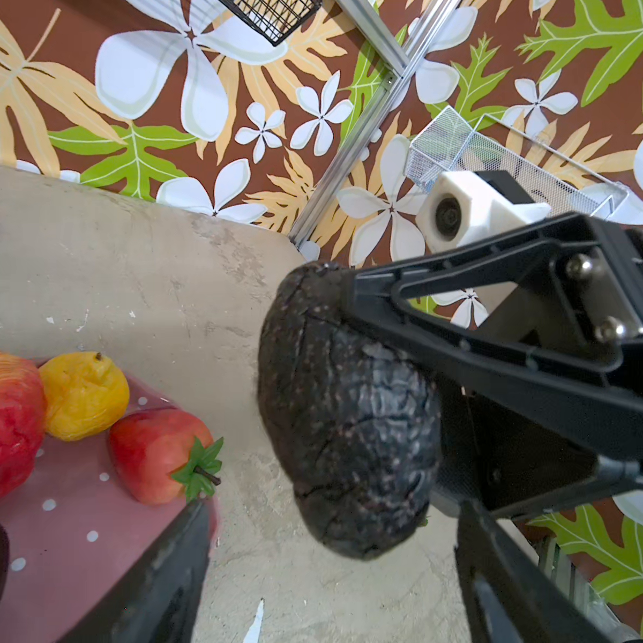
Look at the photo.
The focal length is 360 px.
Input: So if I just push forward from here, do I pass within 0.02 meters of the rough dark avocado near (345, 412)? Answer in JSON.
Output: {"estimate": false}
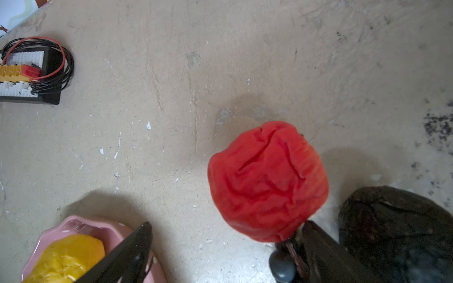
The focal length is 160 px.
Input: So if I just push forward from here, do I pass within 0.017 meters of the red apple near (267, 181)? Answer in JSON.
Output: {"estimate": false}
